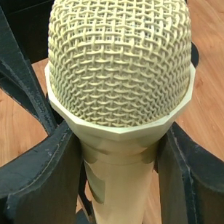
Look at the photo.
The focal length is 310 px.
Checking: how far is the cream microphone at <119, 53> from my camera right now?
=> Approx. 3.1 inches
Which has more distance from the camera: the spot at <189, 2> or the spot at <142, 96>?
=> The spot at <189, 2>
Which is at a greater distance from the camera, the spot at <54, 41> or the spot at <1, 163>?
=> The spot at <1, 163>
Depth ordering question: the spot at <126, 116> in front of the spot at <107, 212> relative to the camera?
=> Yes
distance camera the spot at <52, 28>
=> Approx. 3.5 inches
